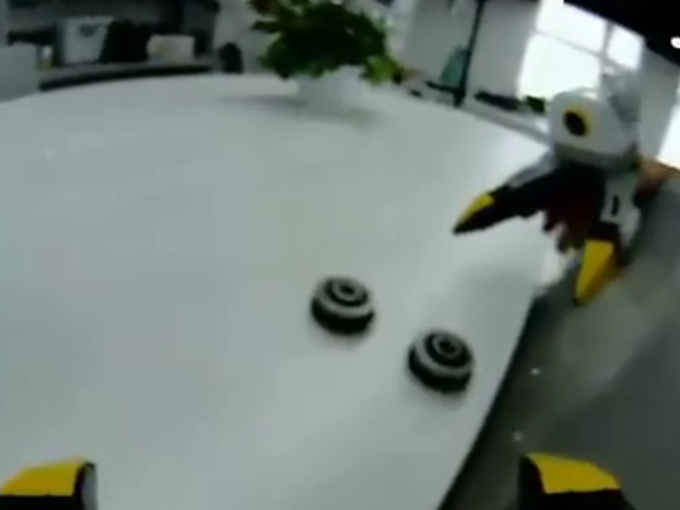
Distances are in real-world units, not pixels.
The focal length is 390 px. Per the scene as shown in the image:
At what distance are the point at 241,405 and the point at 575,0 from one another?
217.62 inches

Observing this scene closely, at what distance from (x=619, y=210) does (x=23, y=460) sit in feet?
1.350

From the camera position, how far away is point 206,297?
25.8 cm

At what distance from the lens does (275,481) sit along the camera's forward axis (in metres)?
0.159

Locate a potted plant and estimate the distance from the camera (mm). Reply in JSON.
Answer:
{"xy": [325, 28], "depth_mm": 785}

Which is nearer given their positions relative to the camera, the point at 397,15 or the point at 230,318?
the point at 230,318

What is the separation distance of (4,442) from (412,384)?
0.236m

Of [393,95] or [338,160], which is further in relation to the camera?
[393,95]

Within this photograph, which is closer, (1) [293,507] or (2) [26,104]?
(1) [293,507]

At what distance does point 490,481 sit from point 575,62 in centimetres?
518.8

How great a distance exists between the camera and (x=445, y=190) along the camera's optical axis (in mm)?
580

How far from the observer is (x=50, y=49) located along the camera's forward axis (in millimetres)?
1469

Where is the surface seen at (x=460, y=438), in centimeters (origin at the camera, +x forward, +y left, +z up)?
(20.3, -7.2, -10.4)

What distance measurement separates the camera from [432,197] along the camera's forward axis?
537 millimetres

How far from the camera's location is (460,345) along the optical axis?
0.795ft

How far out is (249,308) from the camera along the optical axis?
26.0cm

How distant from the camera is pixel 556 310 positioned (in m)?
0.333

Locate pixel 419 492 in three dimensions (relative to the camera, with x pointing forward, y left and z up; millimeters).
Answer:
(169, -43, -117)
